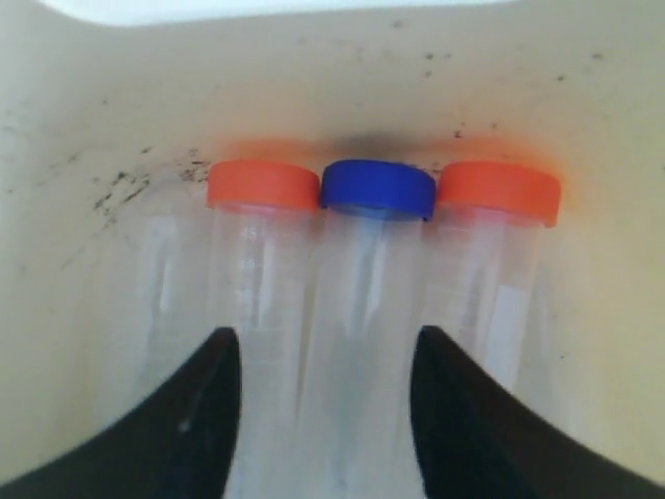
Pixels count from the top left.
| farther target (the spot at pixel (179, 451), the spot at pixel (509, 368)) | the spot at pixel (509, 368) |
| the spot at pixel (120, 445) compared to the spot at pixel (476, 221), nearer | the spot at pixel (120, 445) |
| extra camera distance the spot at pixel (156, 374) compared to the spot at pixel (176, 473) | 9.6 centimetres |
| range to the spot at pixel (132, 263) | 16.5 centimetres |
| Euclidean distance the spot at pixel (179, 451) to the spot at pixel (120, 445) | 0.8 centimetres |
